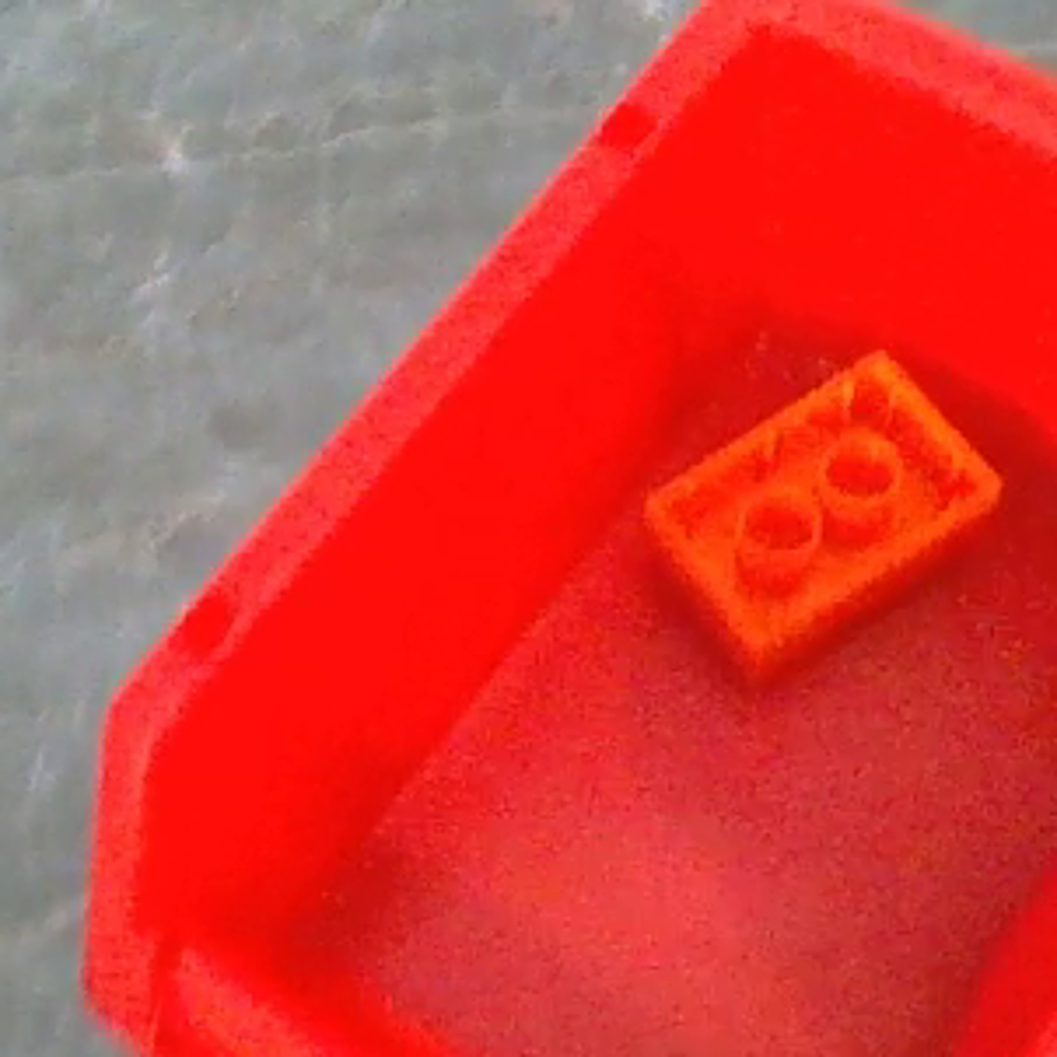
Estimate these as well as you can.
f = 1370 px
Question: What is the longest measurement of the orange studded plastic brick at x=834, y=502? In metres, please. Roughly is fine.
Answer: It comes to about 0.05 m.

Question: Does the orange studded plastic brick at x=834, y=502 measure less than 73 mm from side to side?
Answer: Yep.

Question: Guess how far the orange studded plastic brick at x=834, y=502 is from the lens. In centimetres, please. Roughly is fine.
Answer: That's 22 cm.

